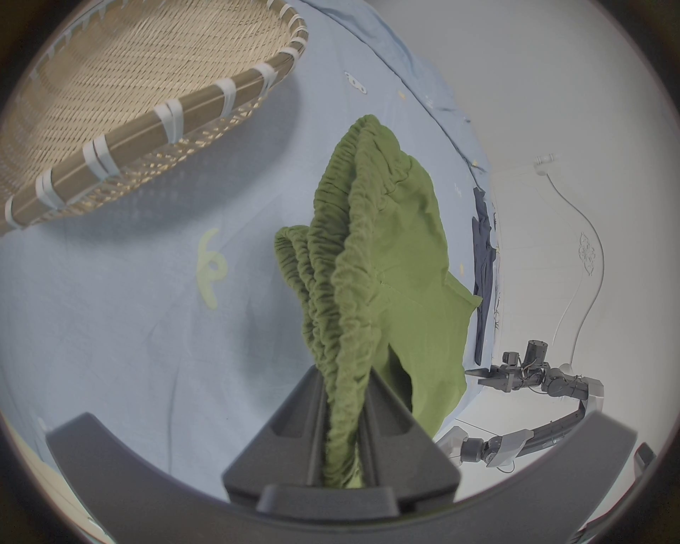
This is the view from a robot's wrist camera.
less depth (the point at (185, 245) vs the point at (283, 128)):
The point at (185, 245)
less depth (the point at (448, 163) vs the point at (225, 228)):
The point at (225, 228)
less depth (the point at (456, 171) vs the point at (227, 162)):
The point at (227, 162)
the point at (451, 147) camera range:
50.1 cm
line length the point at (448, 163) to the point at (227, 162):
57.4 cm
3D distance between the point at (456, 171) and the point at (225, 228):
66.5 cm
